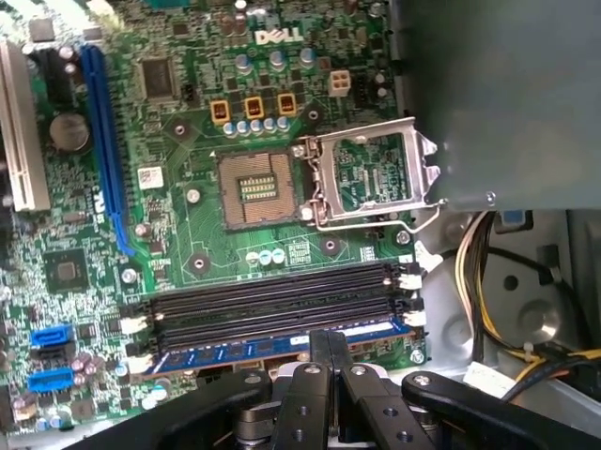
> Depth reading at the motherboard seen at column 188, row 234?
Approx. 8.2 inches.
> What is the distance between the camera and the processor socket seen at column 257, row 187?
Approx. 8.3 inches.
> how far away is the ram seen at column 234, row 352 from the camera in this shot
Approx. 7.5 inches.
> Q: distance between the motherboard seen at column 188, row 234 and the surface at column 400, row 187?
Approx. 4.9 inches.
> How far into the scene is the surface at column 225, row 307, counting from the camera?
Approx. 8.1 inches.
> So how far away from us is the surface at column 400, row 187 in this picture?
Approx. 8.5 inches.
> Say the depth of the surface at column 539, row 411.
Approx. 7.7 inches.
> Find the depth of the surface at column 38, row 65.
Approx. 7.6 inches.
